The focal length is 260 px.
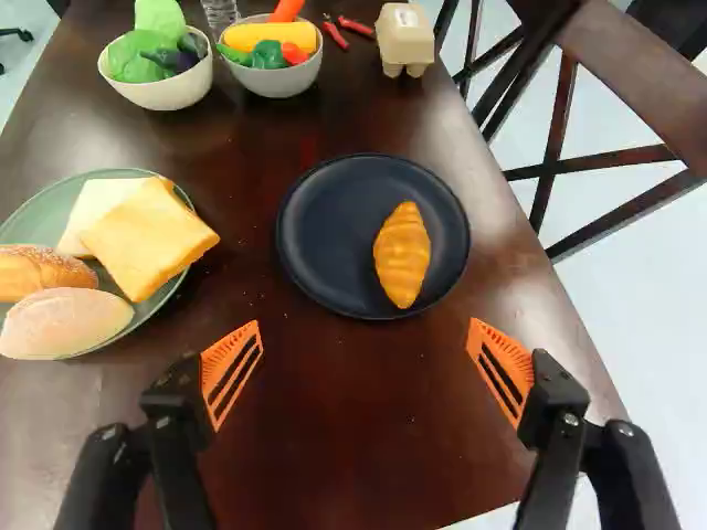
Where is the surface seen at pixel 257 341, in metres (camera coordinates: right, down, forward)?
(-0.072, 0.044, 0.178)

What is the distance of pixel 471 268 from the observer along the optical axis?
35.4cm

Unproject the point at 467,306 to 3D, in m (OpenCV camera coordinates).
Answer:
(0.131, 0.038, 0.333)

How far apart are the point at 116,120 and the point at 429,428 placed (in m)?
0.647

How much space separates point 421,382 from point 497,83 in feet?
2.102

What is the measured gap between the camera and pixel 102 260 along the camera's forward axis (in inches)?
11.23

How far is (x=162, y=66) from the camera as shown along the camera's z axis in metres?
0.343

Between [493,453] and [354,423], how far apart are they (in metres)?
0.148

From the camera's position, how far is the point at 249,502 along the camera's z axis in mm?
240

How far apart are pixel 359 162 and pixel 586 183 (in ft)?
5.446

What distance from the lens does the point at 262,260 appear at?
34.0 cm

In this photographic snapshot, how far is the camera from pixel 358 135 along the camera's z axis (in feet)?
1.441

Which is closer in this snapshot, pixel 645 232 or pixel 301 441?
pixel 301 441

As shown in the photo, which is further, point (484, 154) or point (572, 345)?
point (484, 154)

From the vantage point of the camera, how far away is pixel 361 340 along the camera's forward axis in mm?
308

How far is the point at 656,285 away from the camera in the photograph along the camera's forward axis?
4.016 ft

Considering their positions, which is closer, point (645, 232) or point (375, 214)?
point (375, 214)

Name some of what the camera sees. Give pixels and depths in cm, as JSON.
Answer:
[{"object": "small carton", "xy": [404, 41], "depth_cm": 44.9}, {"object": "dark round plate", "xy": [319, 237], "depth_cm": 35.2}, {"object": "green plate", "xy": [108, 281], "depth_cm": 30.7}, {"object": "golden-brown croissant", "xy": [402, 253], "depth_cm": 30.4}, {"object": "wooden chair", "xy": [630, 78], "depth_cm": 39.9}, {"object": "dark table", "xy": [330, 442], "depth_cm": 26.5}]
